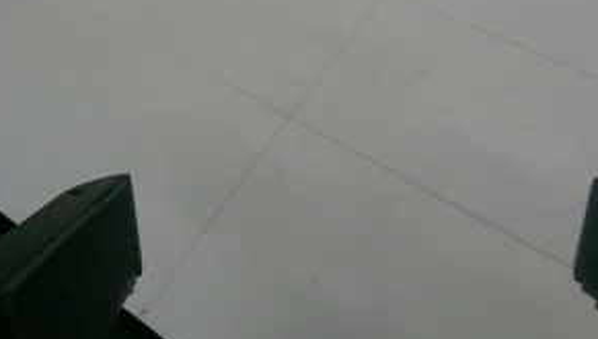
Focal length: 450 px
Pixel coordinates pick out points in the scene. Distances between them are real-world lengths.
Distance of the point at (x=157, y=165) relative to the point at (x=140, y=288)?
The distance separating the point at (x=140, y=288) and the point at (x=157, y=165) is roughly 5.6 centimeters.
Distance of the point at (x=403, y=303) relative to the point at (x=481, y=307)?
The distance separating the point at (x=481, y=307) and the point at (x=403, y=303) is roughly 3.0 centimeters.
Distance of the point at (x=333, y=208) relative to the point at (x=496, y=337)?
The distance separating the point at (x=496, y=337) and the point at (x=333, y=208) is roughly 8.0 centimeters.
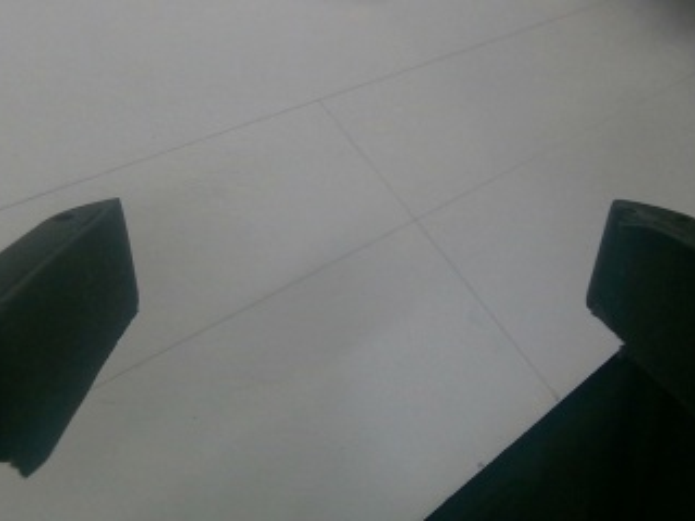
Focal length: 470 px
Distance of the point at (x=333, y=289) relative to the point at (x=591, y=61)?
The distance separating the point at (x=591, y=61) and the point at (x=333, y=289) is roughly 27.6 centimeters.
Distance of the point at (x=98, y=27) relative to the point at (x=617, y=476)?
The distance separating the point at (x=617, y=476) and the point at (x=98, y=27) is roughly 34.8 centimeters.
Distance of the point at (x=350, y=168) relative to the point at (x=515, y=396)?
The distance separating the point at (x=515, y=396) and the point at (x=350, y=168) is roughly 13.8 centimeters.
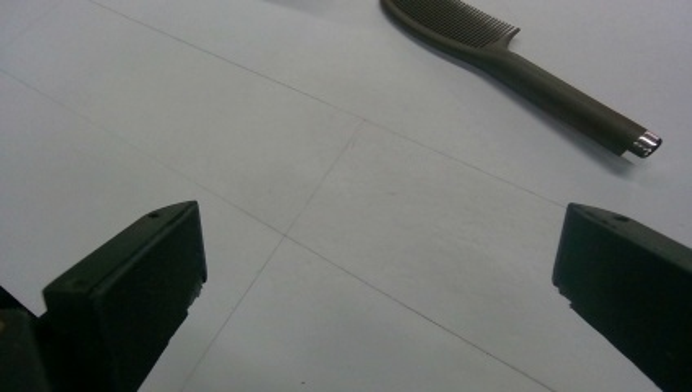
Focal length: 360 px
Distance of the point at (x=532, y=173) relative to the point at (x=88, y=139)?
The distance separating the point at (x=88, y=139) and the point at (x=532, y=173) is roughly 29.5 centimeters.
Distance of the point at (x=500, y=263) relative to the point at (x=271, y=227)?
The distance separating the point at (x=271, y=227) and the point at (x=500, y=263) is roughly 12.9 centimeters.
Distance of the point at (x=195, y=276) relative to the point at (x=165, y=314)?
The distance separating the point at (x=165, y=314) and the point at (x=195, y=276) is roughly 1.3 centimeters.
